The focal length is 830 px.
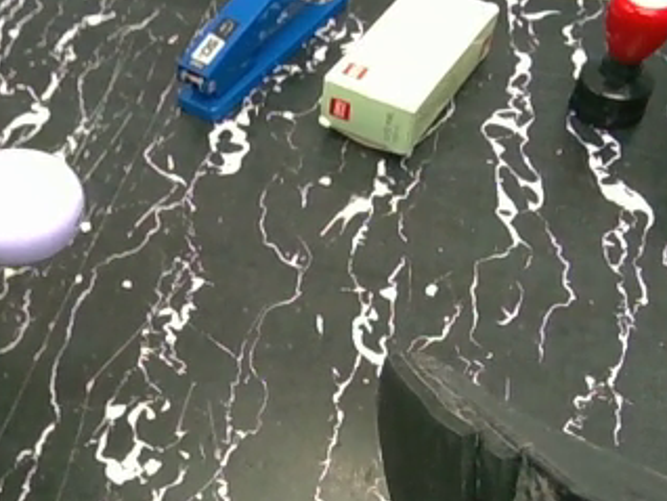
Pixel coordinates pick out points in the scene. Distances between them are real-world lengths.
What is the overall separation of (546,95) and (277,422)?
0.267 metres

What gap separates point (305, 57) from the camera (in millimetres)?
537

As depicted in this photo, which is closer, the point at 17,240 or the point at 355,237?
the point at 17,240

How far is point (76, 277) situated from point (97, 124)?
0.385ft

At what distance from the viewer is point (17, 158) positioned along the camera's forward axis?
285mm

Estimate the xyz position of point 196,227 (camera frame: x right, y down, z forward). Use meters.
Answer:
(-0.075, -0.013, 0.448)

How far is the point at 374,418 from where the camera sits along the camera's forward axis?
381 millimetres

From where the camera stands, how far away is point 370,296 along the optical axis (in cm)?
42.3

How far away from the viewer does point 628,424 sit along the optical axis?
0.385 metres

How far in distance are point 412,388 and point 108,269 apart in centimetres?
32.6

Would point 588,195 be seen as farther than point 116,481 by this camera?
Yes

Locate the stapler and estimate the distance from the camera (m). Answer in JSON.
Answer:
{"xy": [263, 15], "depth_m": 0.499}

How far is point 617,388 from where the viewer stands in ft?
1.299

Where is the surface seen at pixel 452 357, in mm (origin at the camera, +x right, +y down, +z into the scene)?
(55, 51, 403)

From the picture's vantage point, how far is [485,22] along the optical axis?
50.4cm

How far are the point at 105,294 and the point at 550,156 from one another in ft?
0.845

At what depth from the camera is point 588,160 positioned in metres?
0.485

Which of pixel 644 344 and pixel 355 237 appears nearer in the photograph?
pixel 644 344
